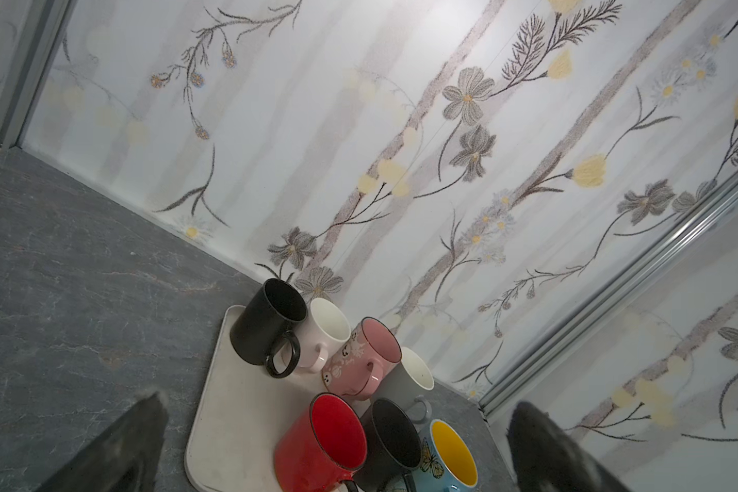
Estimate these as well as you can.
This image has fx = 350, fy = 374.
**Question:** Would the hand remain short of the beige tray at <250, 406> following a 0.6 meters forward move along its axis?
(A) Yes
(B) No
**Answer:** B

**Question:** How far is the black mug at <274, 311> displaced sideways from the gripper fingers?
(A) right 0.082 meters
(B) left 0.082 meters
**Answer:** B

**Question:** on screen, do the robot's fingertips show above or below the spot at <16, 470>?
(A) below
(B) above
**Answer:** B

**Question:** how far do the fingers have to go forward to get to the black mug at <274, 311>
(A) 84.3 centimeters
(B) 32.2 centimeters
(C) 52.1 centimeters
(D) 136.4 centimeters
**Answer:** B

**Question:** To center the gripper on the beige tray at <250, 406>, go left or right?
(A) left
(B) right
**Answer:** A

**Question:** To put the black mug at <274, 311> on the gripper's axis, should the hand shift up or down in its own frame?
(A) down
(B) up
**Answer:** A

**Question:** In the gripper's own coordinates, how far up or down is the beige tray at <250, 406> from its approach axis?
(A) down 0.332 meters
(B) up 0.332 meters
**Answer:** A

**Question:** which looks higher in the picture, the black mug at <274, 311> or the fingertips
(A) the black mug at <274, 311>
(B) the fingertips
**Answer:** A

